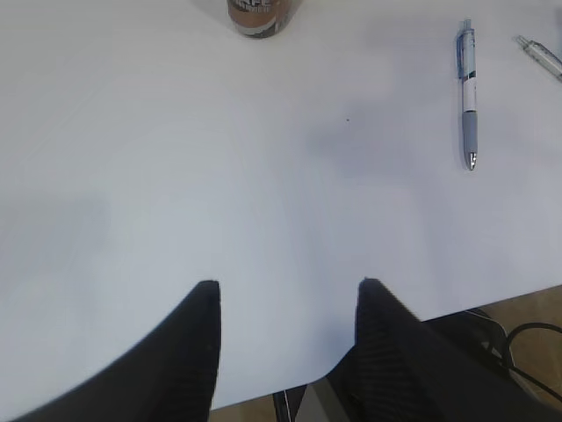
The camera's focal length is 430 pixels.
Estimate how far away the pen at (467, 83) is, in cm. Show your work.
Actual span: about 14.9 cm
Edges: (465, 21), (470, 169)
Span in pixels = sqrt((470 - 465)^2 + (169 - 21)^2) = 148 px
Depth = focal length * actual span / span in pixels = 430 * 14.9 / 148 = 43.3 cm
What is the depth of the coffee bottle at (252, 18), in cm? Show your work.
Actual span: about 4.9 cm
Edges: (232, 18), (286, 18)
Span in pixels = 286 - 232 = 54 px
Depth = focal length * actual span / span in pixels = 430 * 4.9 / 54 = 39.0 cm
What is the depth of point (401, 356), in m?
0.084
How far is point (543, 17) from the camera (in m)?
0.436
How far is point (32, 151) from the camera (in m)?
0.381
